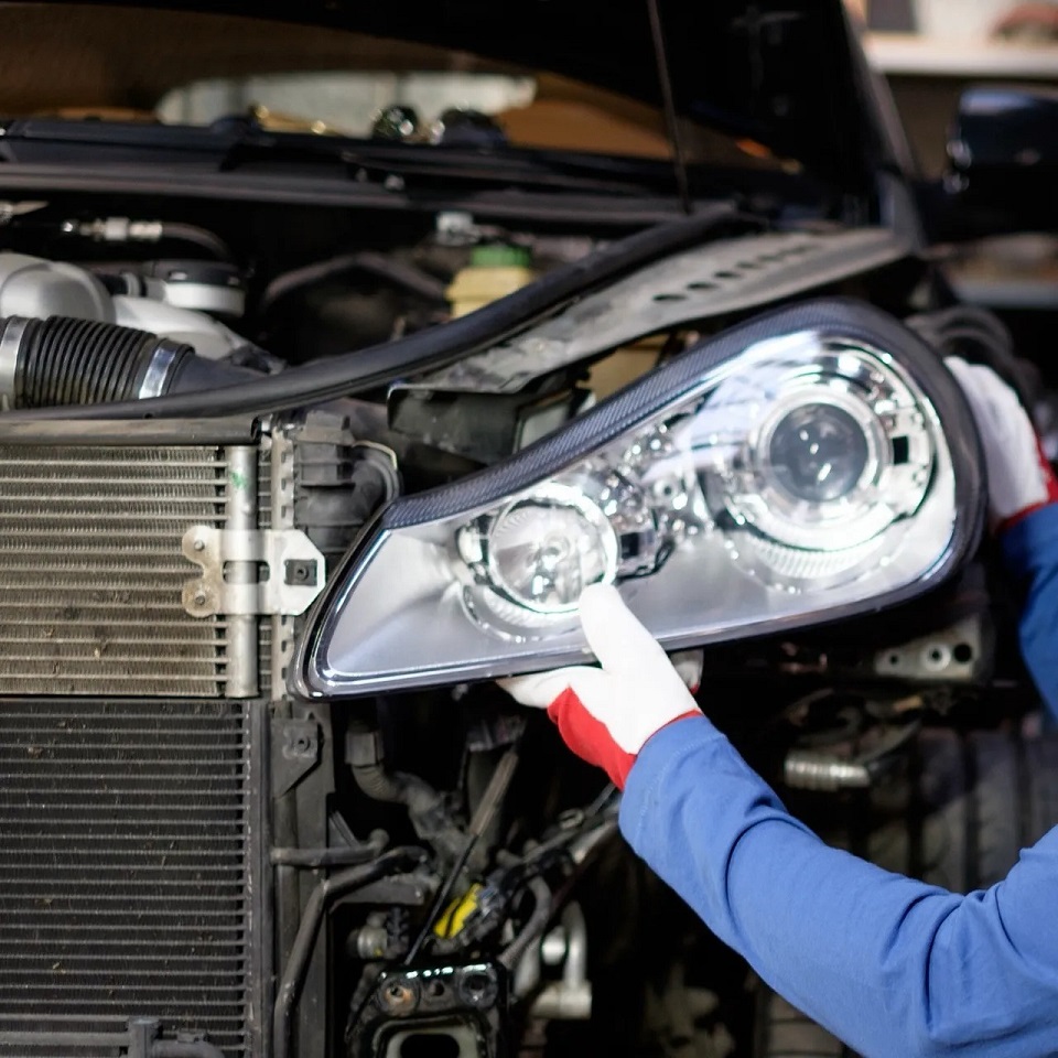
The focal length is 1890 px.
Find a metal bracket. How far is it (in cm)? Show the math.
Location: (266, 584)
Edges: (186, 581), (324, 573)
Size in the image = sqrt((324 - 186)^2 + (581 - 573)^2) = 138 px
Actual size: about 10.3 cm
Distance = focal length * actual size / size in the image = 1890 * 10.3 / 138 = 141.1 cm
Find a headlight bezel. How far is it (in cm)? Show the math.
Location: (618, 425)
Edges: (310, 613), (954, 381)
Size in the image = sqrt((954 - 310)^2 + (613 - 381)^2) = 685 px
Actual size: about 51.3 cm
Distance = focal length * actual size / size in the image = 1890 * 51.3 / 685 = 141.5 cm
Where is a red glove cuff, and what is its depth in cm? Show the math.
Location: (594, 736)
Edges: (548, 709), (635, 759)
Size in the image = sqrt((635 - 548)^2 + (759 - 709)^2) = 100 px
Actual size: about 7.6 cm
Distance = focal length * actual size / size in the image = 1890 * 7.6 / 100 = 143.6 cm
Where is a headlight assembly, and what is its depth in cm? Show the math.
Location: (678, 510)
Edges: (303, 643), (964, 411)
Size in the image = sqrt((964 - 303)^2 + (643 - 411)^2) = 701 px
Actual size: about 53.1 cm
Distance = focal length * actual size / size in the image = 1890 * 53.1 / 701 = 143.2 cm
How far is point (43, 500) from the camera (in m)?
1.426
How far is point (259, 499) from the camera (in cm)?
141.9
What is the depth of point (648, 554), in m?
1.454
